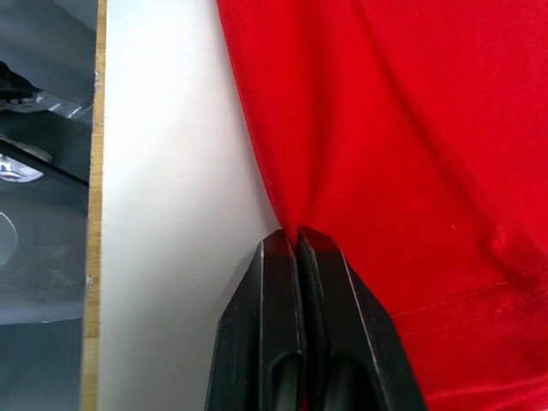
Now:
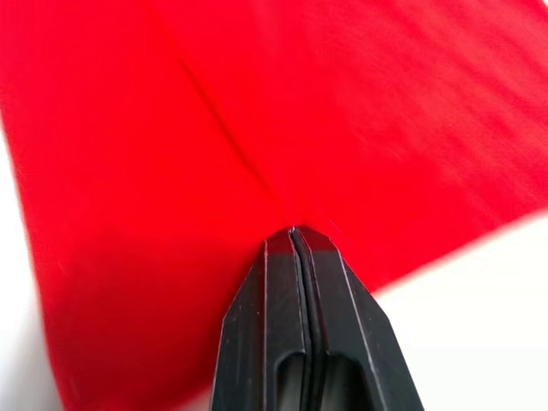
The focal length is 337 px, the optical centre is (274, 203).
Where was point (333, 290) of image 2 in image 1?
on the gripper
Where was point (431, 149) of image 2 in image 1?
out of view
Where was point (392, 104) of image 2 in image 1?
out of view
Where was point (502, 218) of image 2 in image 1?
out of view
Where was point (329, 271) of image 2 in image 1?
on the gripper
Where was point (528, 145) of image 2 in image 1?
out of view
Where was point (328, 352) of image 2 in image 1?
on the gripper
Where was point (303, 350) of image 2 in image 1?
on the gripper
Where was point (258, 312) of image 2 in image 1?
on the gripper
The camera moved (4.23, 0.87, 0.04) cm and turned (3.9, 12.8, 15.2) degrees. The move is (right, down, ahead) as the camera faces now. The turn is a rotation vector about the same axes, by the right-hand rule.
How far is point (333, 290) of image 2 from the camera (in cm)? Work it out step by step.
Match in image 1: it moves with the camera, so can't triangulate
Depth by eye ≈ 6.4 cm
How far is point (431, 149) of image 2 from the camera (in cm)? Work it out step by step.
Match in image 1: out of view, so can't triangulate
Depth by eye ≈ 11.3 cm
